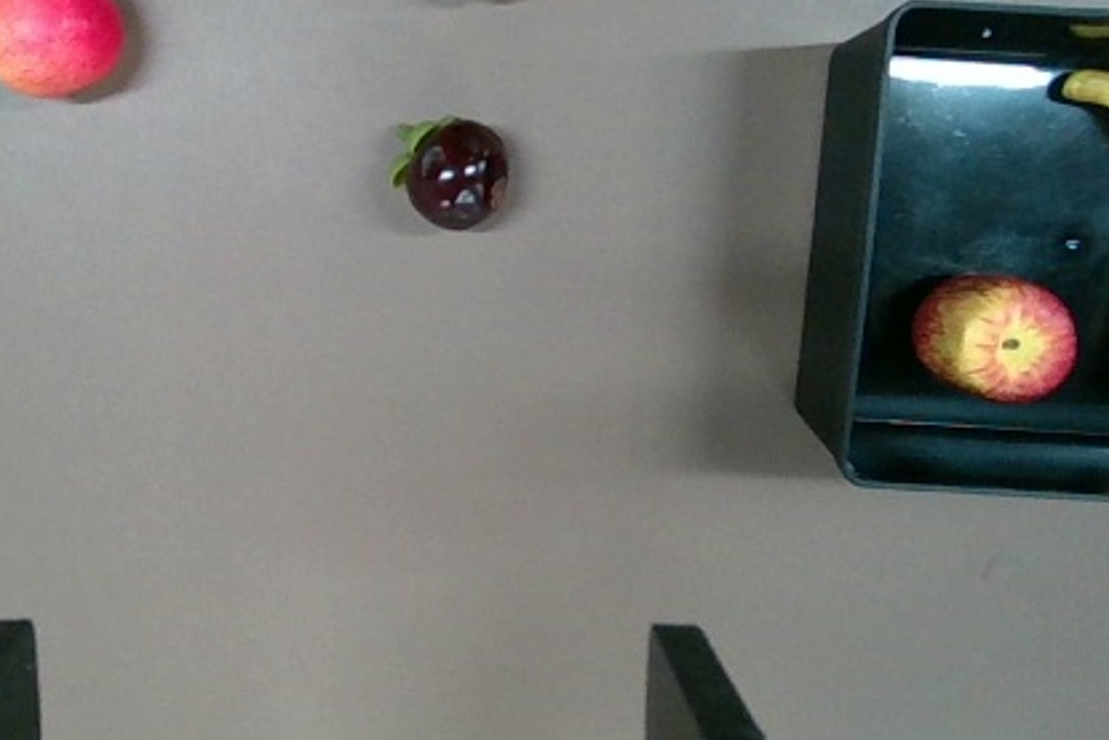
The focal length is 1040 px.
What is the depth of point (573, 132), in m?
0.607
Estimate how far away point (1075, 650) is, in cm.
63.7
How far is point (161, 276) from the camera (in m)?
0.630
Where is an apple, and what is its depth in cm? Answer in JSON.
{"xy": [995, 335], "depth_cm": 54.9}
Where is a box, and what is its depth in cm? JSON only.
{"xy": [960, 166], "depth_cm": 60.0}
